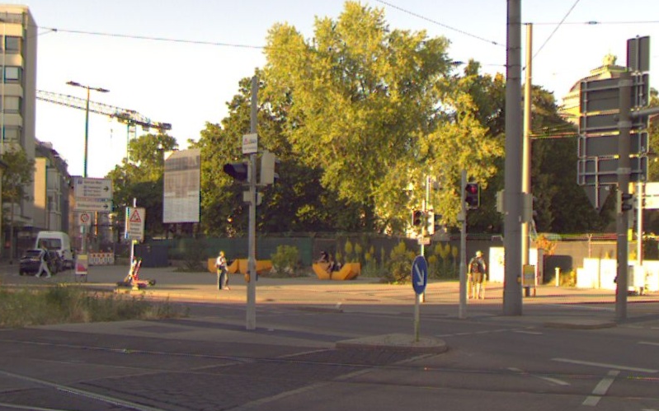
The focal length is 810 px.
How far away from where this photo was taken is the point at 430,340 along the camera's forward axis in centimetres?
1227

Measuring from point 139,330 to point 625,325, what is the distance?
9.90 meters

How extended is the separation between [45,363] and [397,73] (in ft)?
203

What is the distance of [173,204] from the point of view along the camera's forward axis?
69859 millimetres

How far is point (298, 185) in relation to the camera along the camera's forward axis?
77.5m

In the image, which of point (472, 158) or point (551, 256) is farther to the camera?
point (472, 158)

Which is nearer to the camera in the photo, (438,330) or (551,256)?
(438,330)

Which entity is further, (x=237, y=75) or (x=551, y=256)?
(x=237, y=75)

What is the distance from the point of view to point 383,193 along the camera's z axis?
218 feet

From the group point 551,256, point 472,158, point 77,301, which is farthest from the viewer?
point 472,158

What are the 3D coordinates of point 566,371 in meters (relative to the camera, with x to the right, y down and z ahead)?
(2.92, 2.00, 10.35)

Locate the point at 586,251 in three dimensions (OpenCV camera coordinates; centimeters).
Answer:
(1274, 225, 4177)

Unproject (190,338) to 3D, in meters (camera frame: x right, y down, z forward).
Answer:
(-2.17, 2.00, 12.50)

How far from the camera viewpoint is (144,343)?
40.0 feet

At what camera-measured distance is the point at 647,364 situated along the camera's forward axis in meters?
11.1

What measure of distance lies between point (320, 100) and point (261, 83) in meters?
5.38

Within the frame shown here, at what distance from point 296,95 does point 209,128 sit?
14.2 m

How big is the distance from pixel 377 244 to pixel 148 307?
35.7m

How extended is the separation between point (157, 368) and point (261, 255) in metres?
41.5

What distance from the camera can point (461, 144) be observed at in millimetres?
60853

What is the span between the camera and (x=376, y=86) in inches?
2697

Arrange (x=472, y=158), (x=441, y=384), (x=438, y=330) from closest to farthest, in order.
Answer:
(x=441, y=384) → (x=438, y=330) → (x=472, y=158)

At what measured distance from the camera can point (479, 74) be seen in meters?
81.6
